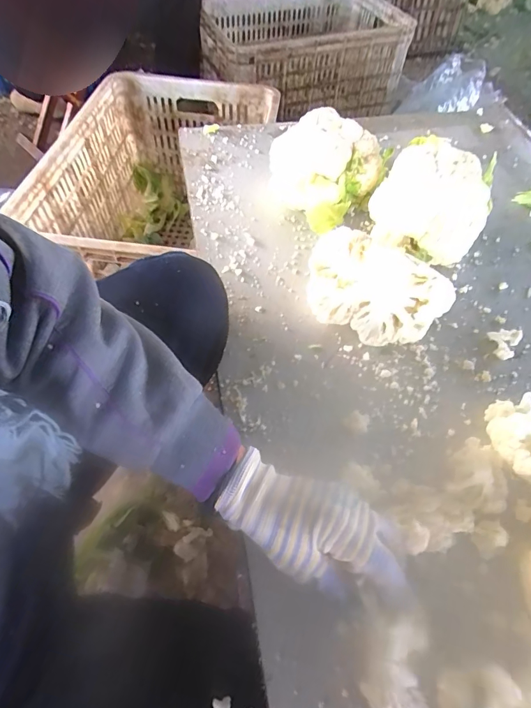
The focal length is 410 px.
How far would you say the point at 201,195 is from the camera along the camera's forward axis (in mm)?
574

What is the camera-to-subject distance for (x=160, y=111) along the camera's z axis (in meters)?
0.89

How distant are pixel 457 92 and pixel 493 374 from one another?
3.539 feet

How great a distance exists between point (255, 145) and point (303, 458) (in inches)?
20.21

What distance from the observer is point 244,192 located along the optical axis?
0.58 meters

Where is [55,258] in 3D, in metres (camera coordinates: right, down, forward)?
(-0.134, -0.061, 0.260)

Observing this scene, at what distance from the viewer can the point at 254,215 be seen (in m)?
0.56

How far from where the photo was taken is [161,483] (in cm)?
61.0

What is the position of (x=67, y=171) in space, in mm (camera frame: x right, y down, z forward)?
(-343, -315, 705)

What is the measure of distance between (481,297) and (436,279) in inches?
5.05

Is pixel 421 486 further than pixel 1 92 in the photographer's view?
No

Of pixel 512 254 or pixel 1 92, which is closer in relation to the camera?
pixel 512 254

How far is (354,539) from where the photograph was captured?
26.1 cm

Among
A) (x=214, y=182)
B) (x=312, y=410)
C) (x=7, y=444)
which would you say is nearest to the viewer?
(x=7, y=444)

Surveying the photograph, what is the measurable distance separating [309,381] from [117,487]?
361mm

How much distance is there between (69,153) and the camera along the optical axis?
704 mm

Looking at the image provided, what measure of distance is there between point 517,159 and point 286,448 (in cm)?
63.7

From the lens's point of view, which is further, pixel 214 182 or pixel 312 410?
pixel 214 182

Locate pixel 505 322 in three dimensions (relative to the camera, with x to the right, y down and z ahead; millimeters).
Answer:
(274, -36, 465)

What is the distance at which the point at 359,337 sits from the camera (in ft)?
1.42

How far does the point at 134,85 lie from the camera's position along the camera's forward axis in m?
0.84

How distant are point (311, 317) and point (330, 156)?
19.6 centimetres

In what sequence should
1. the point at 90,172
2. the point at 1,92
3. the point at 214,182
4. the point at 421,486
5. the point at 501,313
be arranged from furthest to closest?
the point at 1,92
the point at 90,172
the point at 214,182
the point at 501,313
the point at 421,486
